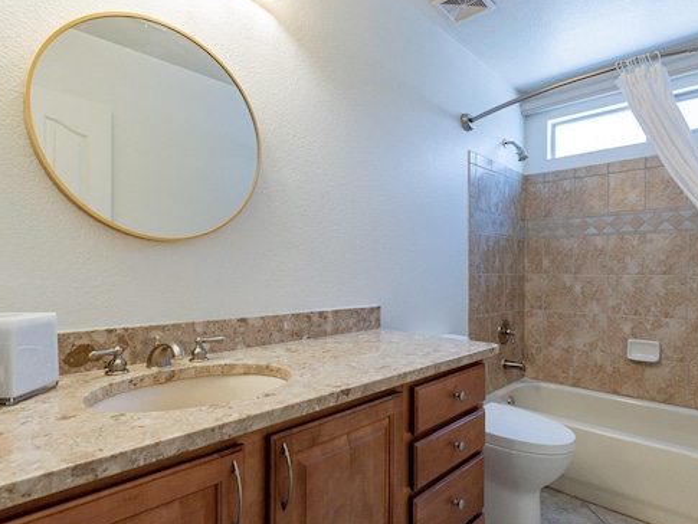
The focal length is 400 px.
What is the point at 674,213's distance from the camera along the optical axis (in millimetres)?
2377

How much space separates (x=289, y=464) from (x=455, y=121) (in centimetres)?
206

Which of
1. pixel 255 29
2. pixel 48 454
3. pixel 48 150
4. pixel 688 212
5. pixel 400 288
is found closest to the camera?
pixel 48 454

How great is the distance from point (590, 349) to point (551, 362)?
282 millimetres

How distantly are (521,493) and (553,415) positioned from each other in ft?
3.86

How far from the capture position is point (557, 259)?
9.32 feet

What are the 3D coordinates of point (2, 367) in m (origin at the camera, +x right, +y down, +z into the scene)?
(-0.65, 0.20, 0.79)

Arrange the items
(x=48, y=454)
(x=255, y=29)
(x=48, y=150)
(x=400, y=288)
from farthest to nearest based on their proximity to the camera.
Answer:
(x=400, y=288)
(x=255, y=29)
(x=48, y=150)
(x=48, y=454)

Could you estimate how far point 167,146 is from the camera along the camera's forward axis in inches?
48.6

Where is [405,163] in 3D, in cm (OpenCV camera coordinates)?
(28, -48, 199)

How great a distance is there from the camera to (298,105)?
5.08 ft

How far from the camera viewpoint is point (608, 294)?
261 centimetres

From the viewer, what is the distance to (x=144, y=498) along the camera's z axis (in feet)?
2.02

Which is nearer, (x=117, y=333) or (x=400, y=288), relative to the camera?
(x=117, y=333)

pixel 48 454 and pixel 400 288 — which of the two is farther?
pixel 400 288

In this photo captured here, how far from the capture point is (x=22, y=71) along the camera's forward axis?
100cm

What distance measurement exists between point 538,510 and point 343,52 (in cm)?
220

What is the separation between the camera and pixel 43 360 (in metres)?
0.88

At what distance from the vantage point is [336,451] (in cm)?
90

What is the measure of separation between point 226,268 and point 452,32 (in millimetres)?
1858

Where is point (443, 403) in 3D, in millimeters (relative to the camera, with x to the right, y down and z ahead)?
(288, 426, 1190)

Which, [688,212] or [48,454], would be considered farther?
[688,212]

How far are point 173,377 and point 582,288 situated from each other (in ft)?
8.70
